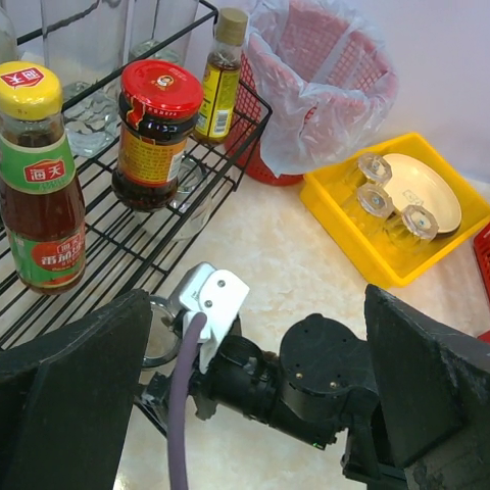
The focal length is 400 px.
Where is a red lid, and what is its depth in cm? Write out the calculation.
Pixel: (160, 89)
Opposite edges: (123, 89), (201, 89)
Apparent size = 201 − 123 = 78 px
Real size ≈ 6.4 cm
Depth = focal length × real size ÷ apparent size = 400 × 6.4 ÷ 78 = 32.8 cm
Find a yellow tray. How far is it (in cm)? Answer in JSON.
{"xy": [385, 270], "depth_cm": 60.6}
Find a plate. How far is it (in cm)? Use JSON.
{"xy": [414, 184], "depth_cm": 83.2}
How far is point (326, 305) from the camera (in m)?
0.605
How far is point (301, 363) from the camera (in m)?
0.260
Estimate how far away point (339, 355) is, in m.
0.262
